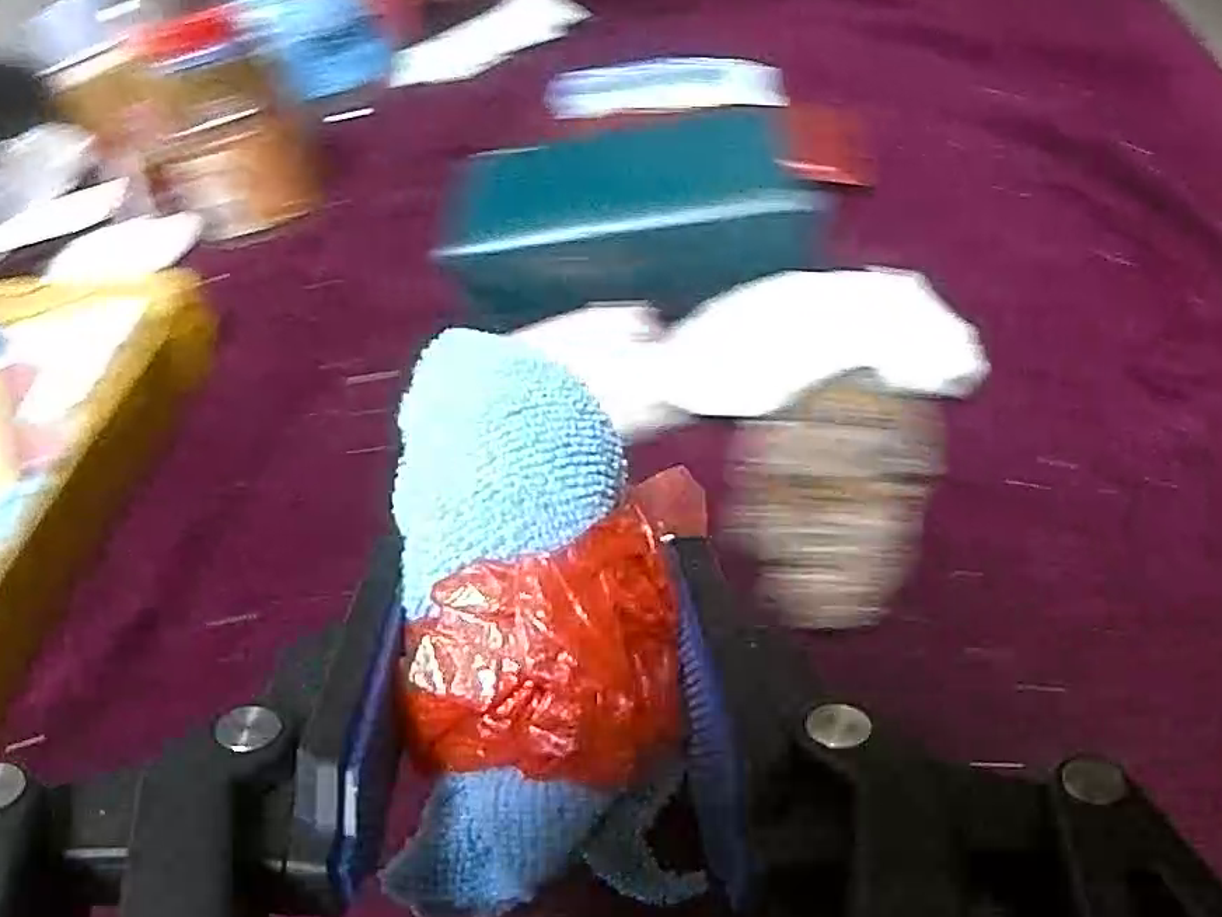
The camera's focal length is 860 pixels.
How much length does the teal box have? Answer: 15.1 cm
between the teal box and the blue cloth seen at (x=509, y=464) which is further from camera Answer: the teal box
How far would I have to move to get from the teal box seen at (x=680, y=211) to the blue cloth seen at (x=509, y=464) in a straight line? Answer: 23.7 cm
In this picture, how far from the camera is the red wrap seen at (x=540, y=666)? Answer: 8.8 cm
